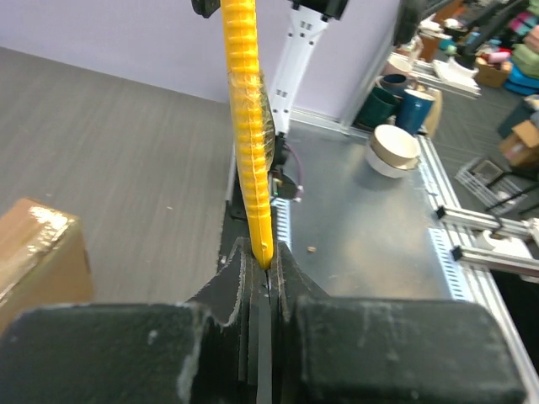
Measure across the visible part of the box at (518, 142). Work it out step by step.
Actual span: about 39.9 cm
Endpoints: (518, 124), (518, 166)
Span in pixels = 166 - 124 = 42 px
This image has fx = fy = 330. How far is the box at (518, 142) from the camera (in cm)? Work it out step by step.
Depth = focal length * actual span / span in pixels = 330 * 39.9 / 42 = 313.5 cm
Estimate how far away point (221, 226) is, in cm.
59.9
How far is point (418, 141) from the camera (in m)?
0.99
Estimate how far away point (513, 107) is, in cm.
404.7
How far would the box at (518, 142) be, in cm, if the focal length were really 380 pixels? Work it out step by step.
Depth = focal length * actual span / span in pixels = 380 * 39.9 / 42 = 361.0 cm
